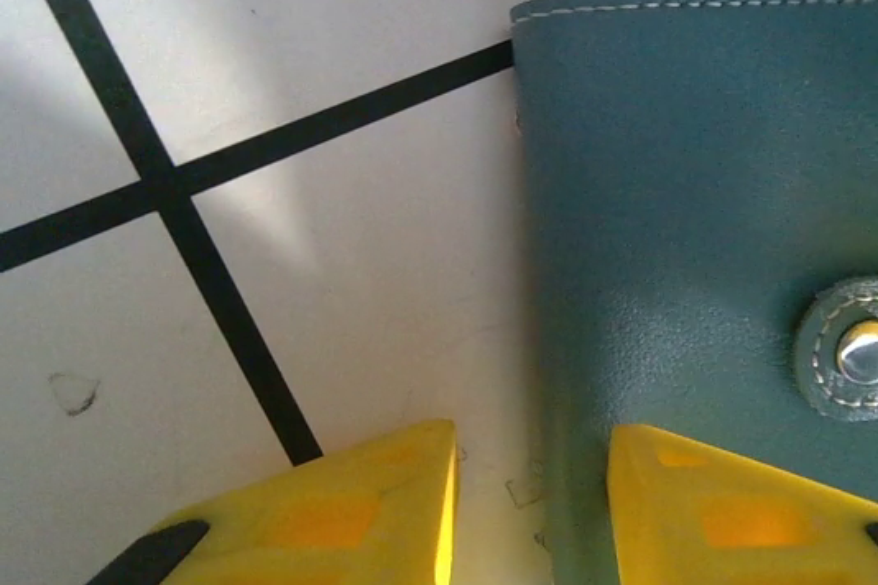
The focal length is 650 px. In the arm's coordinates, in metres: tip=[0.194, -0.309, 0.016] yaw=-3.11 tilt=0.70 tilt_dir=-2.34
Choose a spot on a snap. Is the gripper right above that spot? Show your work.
Snap: pixel (859, 352)
Spot straight below the gripper: (505, 438)
Gap right in the picture ≈ 0.044 m
Gap up in the picture ≈ 0.015 m
Picture right, in the arm's axes = (cos(yaw), sin(yaw)) = (cos(-3.11), sin(-3.11)) = (-1.000, -0.032)
Picture up, in the arm's axes = (-sin(yaw), cos(yaw)) = (0.032, -1.000)
Move = gap right · picture right + gap up · picture up = 0.044 · (-1.000, -0.032) + 0.015 · (0.032, -1.000) = (-0.044, -0.016) m
Goal = tip + move = (0.194, -0.309) + (-0.044, -0.016) = (0.150, -0.325) m
Distance to move = √((-0.044)² + (-0.016)²) = 0.047 m
Lined up (within 0.02 m)? 0.047 ≥ 0.02, so no
